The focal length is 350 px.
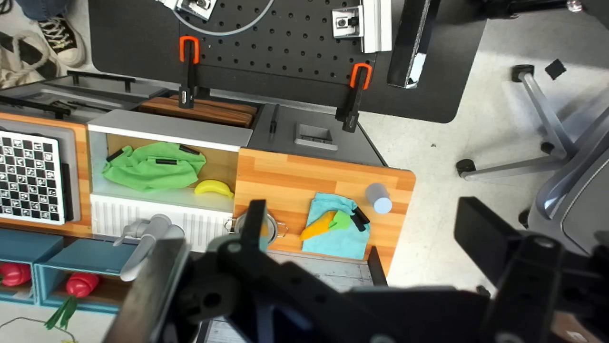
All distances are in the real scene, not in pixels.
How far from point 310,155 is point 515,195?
3.328ft

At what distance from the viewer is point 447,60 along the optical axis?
544 millimetres

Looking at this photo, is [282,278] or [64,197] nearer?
[282,278]

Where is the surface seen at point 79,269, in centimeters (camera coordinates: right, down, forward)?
(-44.2, 19.2, 68.7)

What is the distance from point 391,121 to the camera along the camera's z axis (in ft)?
4.119

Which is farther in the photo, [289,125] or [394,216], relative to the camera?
[289,125]

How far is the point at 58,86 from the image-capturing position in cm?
109.2

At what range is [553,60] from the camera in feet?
3.898

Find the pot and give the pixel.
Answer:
[272, 229]

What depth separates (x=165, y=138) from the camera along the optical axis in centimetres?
76.7

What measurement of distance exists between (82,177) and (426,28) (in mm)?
770

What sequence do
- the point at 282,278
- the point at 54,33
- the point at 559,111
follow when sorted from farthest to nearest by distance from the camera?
the point at 559,111 → the point at 54,33 → the point at 282,278

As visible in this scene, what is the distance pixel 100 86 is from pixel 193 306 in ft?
4.239

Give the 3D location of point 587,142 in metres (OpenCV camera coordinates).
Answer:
(0.761, -0.079, 0.938)

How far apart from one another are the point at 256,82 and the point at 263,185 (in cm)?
29.0

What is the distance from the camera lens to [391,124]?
1260mm

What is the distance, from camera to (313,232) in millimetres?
779

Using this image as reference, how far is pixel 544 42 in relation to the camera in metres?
1.168
